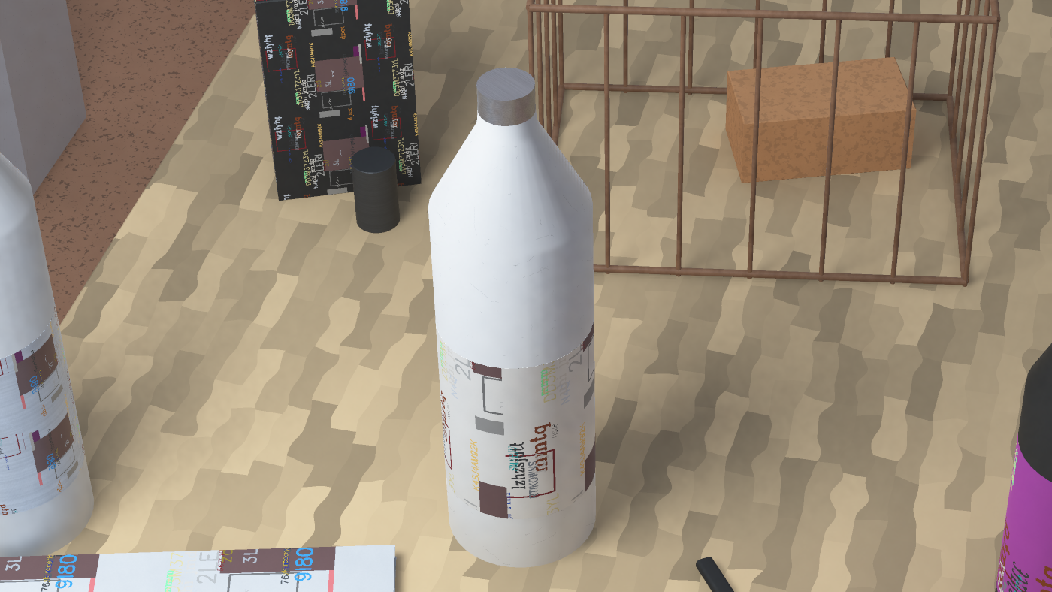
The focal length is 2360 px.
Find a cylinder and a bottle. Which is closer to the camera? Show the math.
Cylinder: at (375, 189), depth ≈ 159.8 cm
Bottle: at (515, 334), depth ≈ 126.2 cm
Depths: 126.2 < 159.8
Closer to the camera: bottle
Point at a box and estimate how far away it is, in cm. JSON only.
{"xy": [807, 119], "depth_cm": 162.6}
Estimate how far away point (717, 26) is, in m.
1.81
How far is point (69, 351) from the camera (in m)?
1.54
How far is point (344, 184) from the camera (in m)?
1.65
